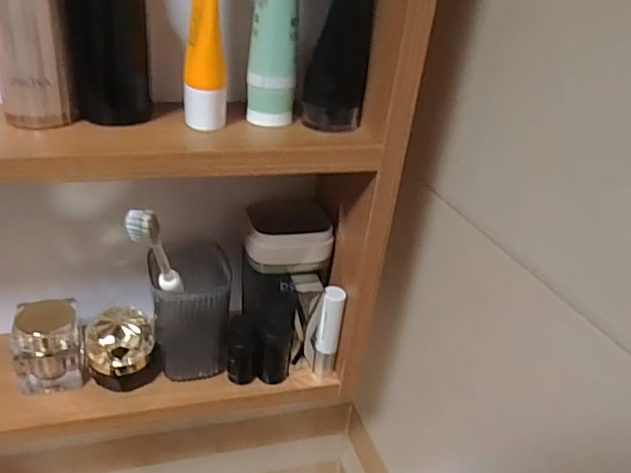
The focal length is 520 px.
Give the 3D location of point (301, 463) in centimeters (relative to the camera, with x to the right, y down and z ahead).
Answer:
(-2.0, 29.9, 70.1)

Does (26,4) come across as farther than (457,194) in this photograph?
No

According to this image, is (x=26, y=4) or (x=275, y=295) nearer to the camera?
(x=26, y=4)

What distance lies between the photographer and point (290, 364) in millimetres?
426

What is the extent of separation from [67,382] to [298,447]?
39.6 centimetres

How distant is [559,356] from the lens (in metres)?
0.325

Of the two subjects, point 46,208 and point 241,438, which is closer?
point 46,208

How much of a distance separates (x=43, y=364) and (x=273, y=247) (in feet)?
0.629

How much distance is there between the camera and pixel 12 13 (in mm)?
265

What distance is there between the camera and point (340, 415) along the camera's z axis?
2.112 feet

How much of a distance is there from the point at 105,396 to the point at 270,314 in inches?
5.44

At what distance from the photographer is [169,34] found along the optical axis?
342mm

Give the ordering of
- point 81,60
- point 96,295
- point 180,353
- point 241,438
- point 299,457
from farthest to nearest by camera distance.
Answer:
point 299,457 > point 241,438 > point 96,295 > point 180,353 > point 81,60

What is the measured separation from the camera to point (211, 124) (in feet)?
1.062

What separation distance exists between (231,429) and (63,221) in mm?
330

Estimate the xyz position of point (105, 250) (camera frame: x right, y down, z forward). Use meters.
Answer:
(-0.173, 0.011, 0.413)

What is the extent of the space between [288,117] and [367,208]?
0.080m

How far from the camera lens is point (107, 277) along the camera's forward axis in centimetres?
42.3

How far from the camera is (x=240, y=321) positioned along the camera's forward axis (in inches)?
15.34

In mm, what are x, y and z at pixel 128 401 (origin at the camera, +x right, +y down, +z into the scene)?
(-142, 126, 387)

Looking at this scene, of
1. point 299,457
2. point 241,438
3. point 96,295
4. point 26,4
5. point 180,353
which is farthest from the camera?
point 299,457

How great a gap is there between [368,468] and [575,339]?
35.9cm

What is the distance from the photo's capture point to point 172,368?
390mm
